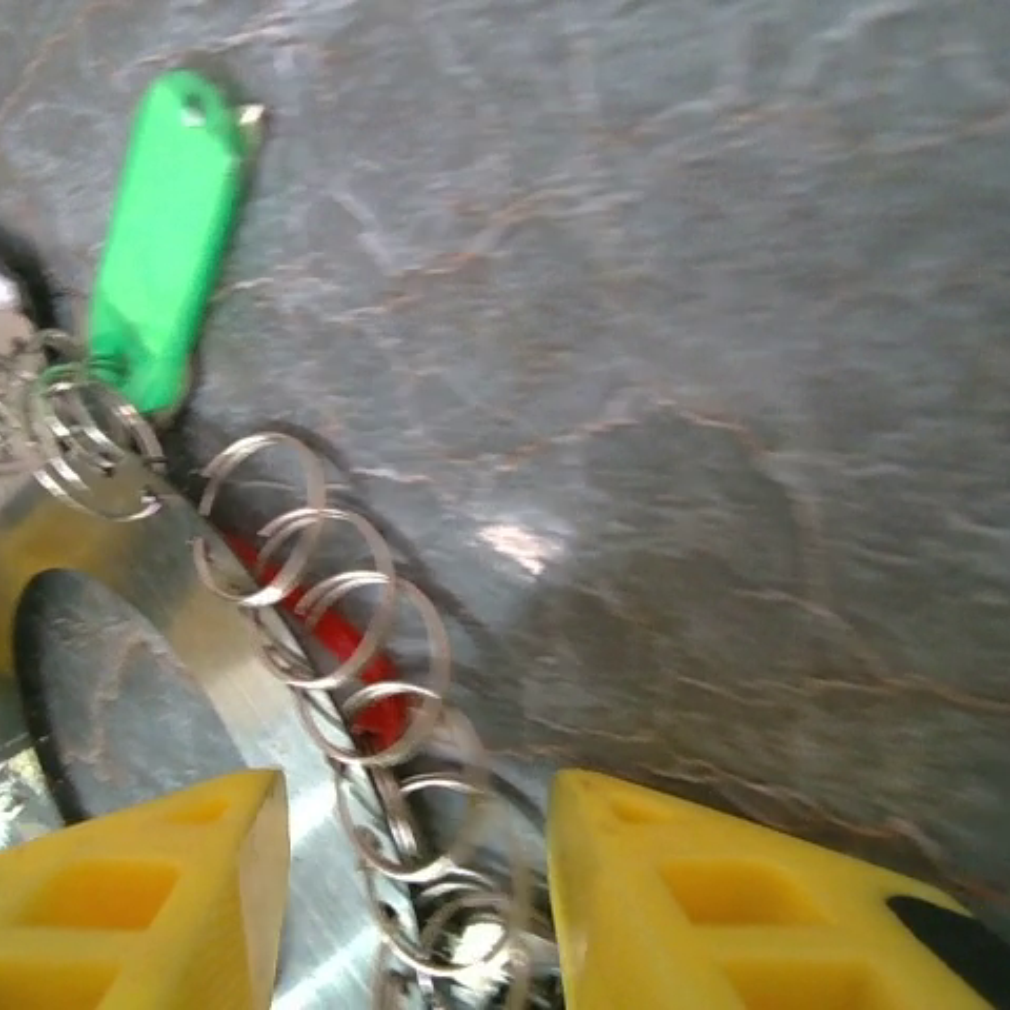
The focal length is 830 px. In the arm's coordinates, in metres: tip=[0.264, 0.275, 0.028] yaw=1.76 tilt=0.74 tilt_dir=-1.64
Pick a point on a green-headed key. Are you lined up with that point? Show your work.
Green-headed key: pixel (190, 146)
Spot straight below the gripper: (468, 772)
Gap right in the picture ≈ -0.041 m
Gap up in the picture ≈ 0.074 m
Picture right, in the arm's axes = (cos(yaw), sin(yaw)) = (cos(1.76), sin(1.76)) = (-0.188, 0.982)
Picture up, in the arm's axes = (-sin(yaw), cos(yaw)) = (-0.982, -0.188)
Move = gap right · picture right + gap up · picture up = -0.041 · (-0.188, 0.982) + 0.074 · (-0.982, -0.188) = (-0.065, -0.054) m
New position = tip + move = (0.264, 0.275) + (-0.065, -0.054) = (0.199, 0.221) m
Distance to move = √((-0.065)² + (-0.054)²) = 0.085 m
Lined up (within 0.02 m)? 0.085 ≥ 0.02, so no
